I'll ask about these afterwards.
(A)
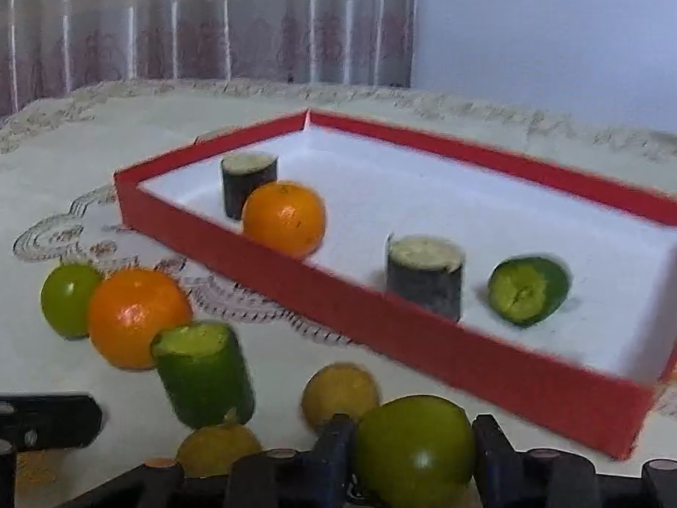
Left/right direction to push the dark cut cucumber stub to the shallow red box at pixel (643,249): right.
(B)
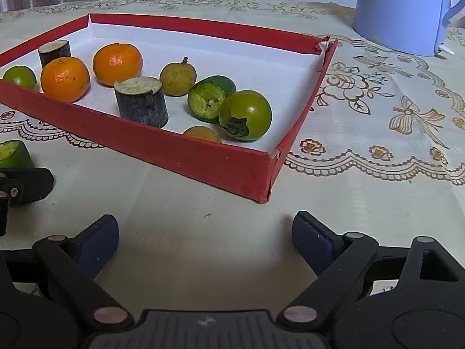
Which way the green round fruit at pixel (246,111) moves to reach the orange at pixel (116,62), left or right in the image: left.
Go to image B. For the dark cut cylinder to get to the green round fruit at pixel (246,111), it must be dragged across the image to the right.
